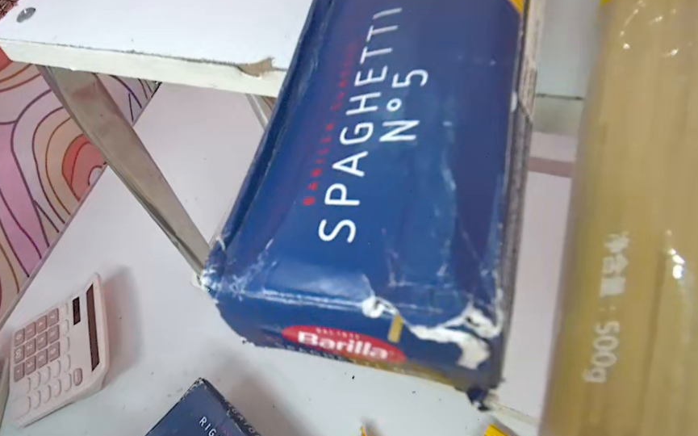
Estimate the camera's range to point 43,211.

approximately 70.7 centimetres

Estimate the camera's range to point 440,92.

approximately 13.9 centimetres

Estimate the camera's range to point 278,130.

approximately 15.0 centimetres

Estimate the camera's range to point 667,140.

approximately 13.3 centimetres

Estimate the camera's range to point 594,67.

approximately 16.6 centimetres

